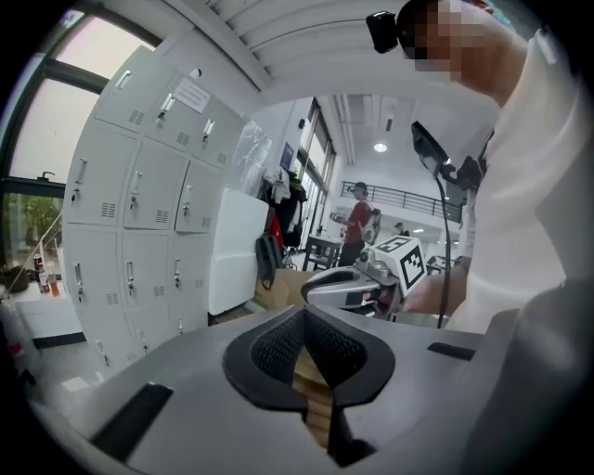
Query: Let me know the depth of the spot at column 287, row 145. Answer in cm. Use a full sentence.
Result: The camera sees the spot at column 287, row 145 at a depth of 210.2 cm.
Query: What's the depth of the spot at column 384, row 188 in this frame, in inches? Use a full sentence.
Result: Seen from the camera, the spot at column 384, row 188 lies at a depth of 208.0 in.
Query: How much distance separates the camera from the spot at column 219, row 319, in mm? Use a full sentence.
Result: The range from the camera to the spot at column 219, row 319 is 1066 mm.
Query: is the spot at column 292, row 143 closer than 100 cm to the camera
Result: no
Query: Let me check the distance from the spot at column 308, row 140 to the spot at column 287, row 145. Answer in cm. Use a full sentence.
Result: A straight line from the spot at column 308, row 140 to the spot at column 287, row 145 would be 162.8 cm long.
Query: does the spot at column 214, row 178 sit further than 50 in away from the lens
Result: no
